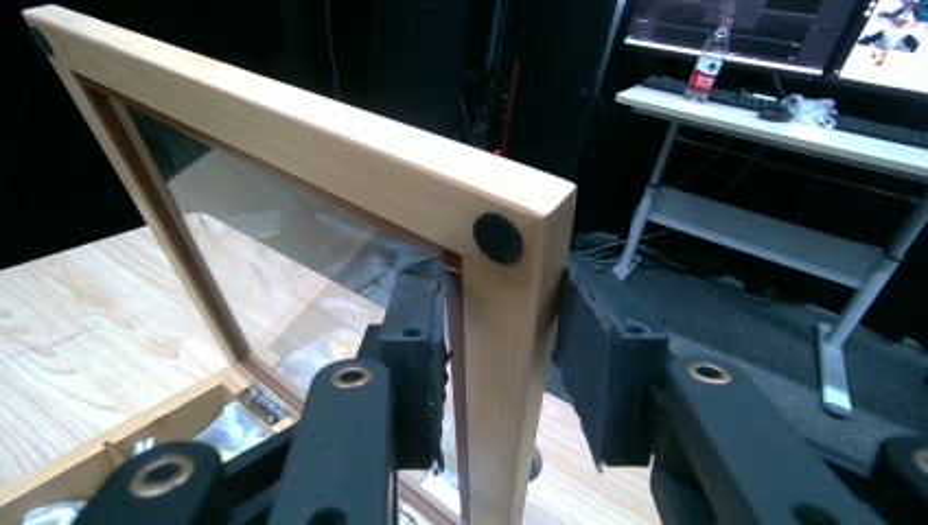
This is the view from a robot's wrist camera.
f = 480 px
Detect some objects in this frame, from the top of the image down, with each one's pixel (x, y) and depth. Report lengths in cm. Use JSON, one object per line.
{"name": "computer monitor", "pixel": [885, 47], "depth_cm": 129.8}
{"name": "plastic water bottle", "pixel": [708, 66], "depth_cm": 129.7}
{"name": "black keyboard", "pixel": [747, 101], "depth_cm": 137.3}
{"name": "black computer mouse", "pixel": [780, 114], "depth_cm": 128.1}
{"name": "white desk", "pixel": [865, 270], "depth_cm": 152.5}
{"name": "clear plastic packet", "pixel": [235, 429], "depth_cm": 29.8}

